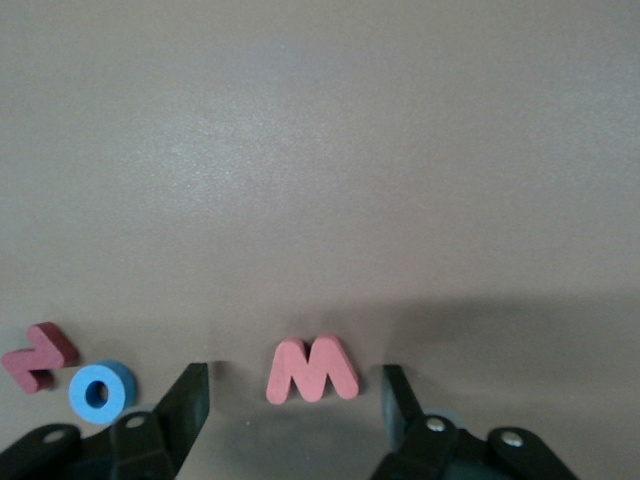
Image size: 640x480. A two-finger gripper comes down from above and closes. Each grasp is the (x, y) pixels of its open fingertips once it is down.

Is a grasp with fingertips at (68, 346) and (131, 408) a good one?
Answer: No

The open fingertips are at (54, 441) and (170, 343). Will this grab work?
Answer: Yes

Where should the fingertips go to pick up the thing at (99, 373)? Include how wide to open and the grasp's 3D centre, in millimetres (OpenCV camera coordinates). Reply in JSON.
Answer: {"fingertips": [[47, 432], [170, 342]], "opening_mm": 71, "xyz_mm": [-92, 63, 164]}

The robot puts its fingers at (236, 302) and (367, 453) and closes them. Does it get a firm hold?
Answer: Yes

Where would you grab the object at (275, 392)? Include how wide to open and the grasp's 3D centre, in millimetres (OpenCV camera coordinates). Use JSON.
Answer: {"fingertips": [[305, 307], [318, 423]], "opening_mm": 47, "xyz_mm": [-4, 49, 154]}

